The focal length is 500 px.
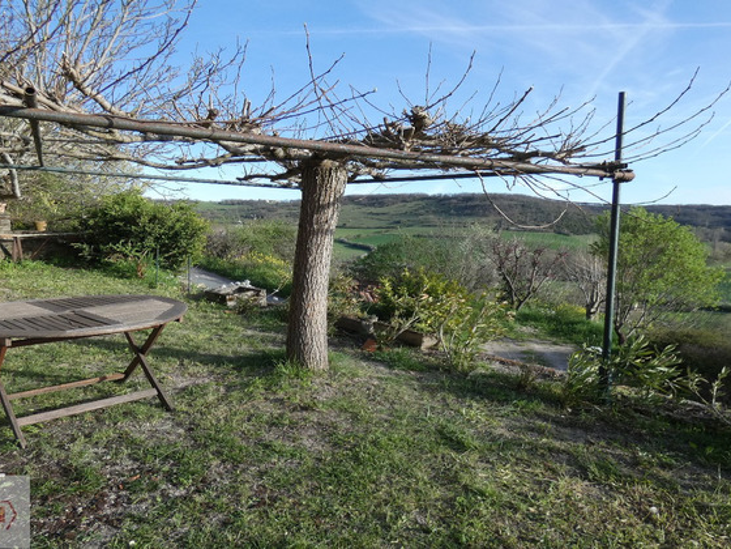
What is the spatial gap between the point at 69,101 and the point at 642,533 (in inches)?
176

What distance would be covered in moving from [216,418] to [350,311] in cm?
368

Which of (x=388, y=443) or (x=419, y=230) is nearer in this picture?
(x=388, y=443)

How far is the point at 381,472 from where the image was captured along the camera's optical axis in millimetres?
2854

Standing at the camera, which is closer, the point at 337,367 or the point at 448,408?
the point at 448,408

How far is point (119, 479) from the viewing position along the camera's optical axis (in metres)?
2.61

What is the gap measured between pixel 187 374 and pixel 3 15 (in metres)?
4.63

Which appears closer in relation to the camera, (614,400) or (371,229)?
(614,400)

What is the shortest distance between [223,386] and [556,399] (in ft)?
9.44

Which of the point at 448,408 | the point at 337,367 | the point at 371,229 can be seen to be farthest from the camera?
the point at 371,229

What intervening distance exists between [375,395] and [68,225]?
10493mm

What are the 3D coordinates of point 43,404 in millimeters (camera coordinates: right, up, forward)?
(-2454, -991, 3590)

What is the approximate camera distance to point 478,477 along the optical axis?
2893mm

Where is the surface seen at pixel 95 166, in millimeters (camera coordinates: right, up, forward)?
(-5869, 2344, 10339)

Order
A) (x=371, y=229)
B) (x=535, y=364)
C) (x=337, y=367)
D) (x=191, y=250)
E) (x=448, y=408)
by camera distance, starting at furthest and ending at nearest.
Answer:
(x=371, y=229) → (x=191, y=250) → (x=535, y=364) → (x=337, y=367) → (x=448, y=408)

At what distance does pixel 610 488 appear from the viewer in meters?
2.93

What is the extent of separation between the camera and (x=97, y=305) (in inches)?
149

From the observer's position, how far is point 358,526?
2351mm

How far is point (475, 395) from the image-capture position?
14.5ft

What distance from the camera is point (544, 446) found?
3411 millimetres

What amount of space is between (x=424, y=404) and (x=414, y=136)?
83.0 inches

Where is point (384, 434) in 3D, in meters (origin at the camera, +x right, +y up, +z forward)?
(0.12, -1.08, 3.38)

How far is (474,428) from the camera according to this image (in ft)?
11.9
